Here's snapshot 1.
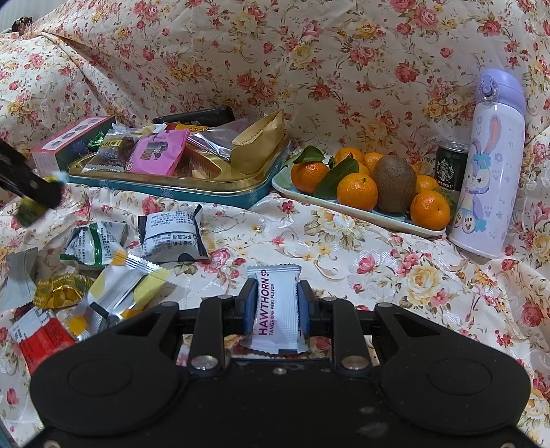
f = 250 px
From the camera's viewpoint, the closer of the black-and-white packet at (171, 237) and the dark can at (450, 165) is the black-and-white packet.
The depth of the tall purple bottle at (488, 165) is 18 centimeters.
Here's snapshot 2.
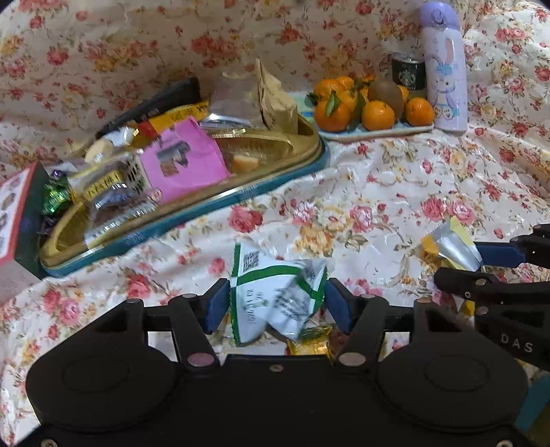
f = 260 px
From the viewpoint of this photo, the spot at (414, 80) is 29 centimeters away.
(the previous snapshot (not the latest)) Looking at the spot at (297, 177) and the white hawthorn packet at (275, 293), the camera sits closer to the white hawthorn packet at (275, 293).
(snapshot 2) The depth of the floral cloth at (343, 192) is 22 centimeters.
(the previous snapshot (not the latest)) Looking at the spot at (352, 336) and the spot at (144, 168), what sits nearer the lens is the spot at (352, 336).
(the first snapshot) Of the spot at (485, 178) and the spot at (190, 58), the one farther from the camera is the spot at (190, 58).
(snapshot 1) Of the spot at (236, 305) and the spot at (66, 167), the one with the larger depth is the spot at (66, 167).
